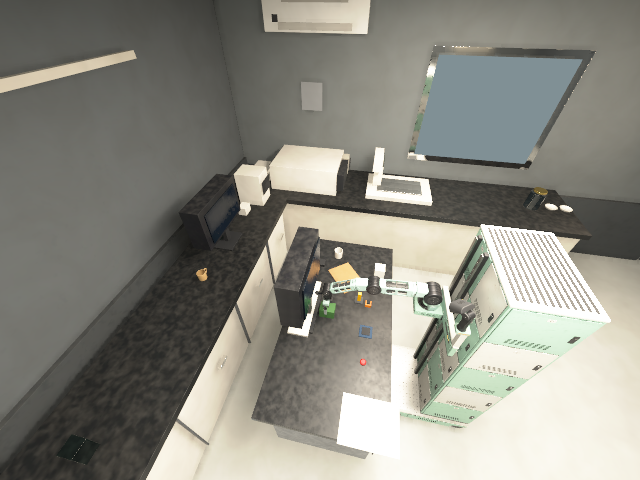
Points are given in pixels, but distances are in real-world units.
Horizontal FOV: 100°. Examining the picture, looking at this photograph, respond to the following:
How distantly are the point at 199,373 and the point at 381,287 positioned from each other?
1.321m

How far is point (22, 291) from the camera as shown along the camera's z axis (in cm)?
150.5

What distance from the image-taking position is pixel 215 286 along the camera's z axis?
2.222m

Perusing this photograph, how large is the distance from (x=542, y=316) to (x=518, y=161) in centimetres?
273.3

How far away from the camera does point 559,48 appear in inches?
97.02

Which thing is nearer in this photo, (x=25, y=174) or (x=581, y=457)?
(x=25, y=174)

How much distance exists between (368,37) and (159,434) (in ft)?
11.796

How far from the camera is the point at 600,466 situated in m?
2.083

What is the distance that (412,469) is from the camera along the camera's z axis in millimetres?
2068

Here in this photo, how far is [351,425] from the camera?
5.355 feet

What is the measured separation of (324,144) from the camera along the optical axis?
138.75 inches

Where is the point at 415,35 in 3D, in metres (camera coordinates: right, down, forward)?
(0.926, -1.983, 2.608)

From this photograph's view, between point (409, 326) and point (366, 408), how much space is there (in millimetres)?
1436

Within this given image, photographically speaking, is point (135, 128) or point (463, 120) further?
point (463, 120)

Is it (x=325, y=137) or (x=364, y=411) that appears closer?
(x=364, y=411)

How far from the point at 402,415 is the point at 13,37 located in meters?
3.458

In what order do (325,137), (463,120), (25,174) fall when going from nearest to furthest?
(25,174) → (463,120) → (325,137)

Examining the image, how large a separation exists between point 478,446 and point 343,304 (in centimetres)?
156.4

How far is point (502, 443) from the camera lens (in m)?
2.188

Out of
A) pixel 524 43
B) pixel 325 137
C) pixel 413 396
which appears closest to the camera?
pixel 413 396

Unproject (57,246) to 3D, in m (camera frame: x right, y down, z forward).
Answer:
(-1.609, 0.040, 1.648)

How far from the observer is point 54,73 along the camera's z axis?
145.3 centimetres

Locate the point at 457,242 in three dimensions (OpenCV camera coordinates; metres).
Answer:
(1.602, 0.029, 3.134)
